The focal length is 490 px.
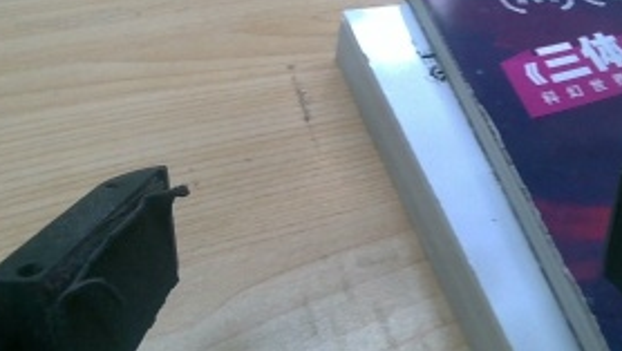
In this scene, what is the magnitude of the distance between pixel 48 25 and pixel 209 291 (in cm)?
13.8

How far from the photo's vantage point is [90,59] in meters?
0.193

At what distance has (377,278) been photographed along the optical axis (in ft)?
0.472

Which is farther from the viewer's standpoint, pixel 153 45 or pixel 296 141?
pixel 153 45

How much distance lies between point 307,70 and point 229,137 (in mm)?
43

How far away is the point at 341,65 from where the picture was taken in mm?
189

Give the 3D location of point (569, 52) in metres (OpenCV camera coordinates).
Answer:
(0.089, -0.043, 0.161)

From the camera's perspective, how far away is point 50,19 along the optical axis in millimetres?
205

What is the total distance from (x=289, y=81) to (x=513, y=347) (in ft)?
0.394

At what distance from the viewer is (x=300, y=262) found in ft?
0.482

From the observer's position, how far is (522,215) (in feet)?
0.427

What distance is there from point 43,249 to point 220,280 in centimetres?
8.1

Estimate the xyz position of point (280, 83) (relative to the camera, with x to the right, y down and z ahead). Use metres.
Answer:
(-0.011, -0.035, 0.186)

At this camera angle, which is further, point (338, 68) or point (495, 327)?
point (338, 68)

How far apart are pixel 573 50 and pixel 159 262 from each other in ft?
0.499

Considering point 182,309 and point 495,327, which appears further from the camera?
point 182,309

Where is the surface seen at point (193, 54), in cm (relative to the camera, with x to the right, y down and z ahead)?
(-4.6, -4.8, 19.4)

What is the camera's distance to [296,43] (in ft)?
0.649

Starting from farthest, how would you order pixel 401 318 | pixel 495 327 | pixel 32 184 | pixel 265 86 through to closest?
pixel 265 86, pixel 32 184, pixel 401 318, pixel 495 327

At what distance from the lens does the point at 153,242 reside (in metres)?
0.083

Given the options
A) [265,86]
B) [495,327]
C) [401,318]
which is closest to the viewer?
[495,327]

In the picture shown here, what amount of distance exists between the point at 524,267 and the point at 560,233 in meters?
0.013

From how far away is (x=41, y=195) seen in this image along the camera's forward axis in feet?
0.522
